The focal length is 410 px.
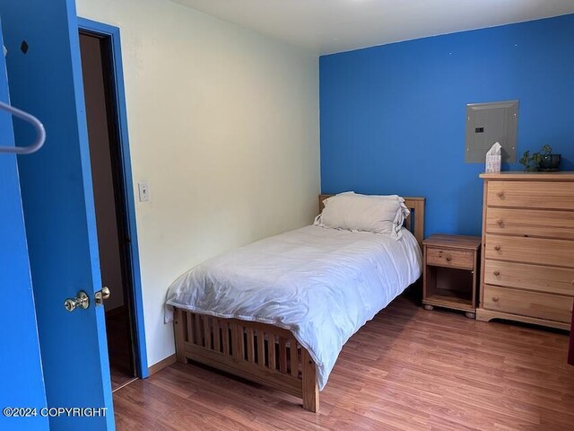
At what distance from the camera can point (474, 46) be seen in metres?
3.35

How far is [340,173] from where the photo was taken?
13.6ft

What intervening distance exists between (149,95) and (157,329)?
1.45 meters

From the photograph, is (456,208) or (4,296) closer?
(4,296)

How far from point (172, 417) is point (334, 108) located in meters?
3.07

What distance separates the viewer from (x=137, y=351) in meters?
2.51

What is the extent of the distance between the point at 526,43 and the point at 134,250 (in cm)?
324

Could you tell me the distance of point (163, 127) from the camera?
2.54 m

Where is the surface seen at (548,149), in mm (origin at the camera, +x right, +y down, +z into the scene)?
(1977, -498, 3100)

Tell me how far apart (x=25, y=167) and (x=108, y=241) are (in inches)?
87.9

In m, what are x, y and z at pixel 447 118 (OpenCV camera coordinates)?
(1.38, -0.84, 3.54)

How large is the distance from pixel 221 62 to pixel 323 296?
6.01 feet

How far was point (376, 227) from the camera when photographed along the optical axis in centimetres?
347

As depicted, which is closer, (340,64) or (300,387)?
(300,387)

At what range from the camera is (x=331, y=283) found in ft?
7.83

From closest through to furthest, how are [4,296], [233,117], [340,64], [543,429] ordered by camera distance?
1. [4,296]
2. [543,429]
3. [233,117]
4. [340,64]

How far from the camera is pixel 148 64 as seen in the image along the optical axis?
7.97ft

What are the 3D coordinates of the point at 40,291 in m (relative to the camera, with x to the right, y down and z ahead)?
(-0.88, 0.27, 1.46)

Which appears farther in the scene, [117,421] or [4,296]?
[117,421]

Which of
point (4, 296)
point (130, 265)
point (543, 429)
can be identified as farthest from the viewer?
point (130, 265)

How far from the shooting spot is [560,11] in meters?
2.92

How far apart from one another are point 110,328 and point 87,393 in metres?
2.03

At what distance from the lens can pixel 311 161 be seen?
163 inches
